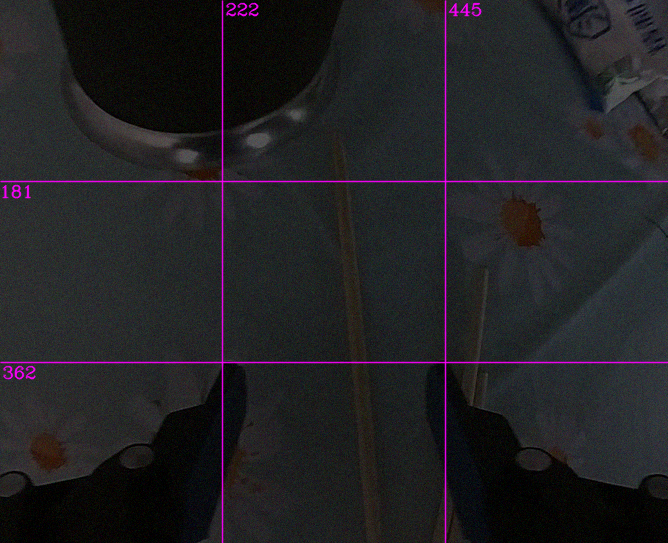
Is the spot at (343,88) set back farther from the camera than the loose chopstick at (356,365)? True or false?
True

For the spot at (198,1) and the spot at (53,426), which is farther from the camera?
The spot at (53,426)

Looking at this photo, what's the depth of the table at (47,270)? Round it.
Roughly 5in

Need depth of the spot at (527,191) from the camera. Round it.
Roughly 7in

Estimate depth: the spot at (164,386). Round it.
Roughly 5in

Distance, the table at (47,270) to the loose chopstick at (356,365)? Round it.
Roughly 4in

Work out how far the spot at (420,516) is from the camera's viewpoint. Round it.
Roughly 5in

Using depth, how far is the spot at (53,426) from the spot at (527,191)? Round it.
Roughly 8in

